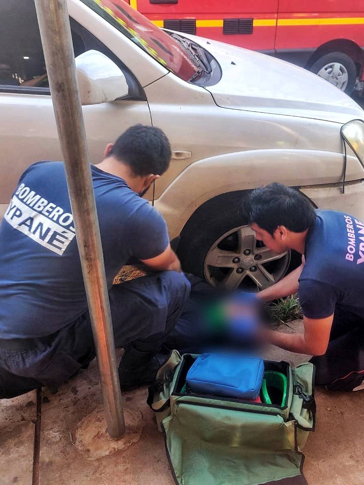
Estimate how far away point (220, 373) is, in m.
1.776
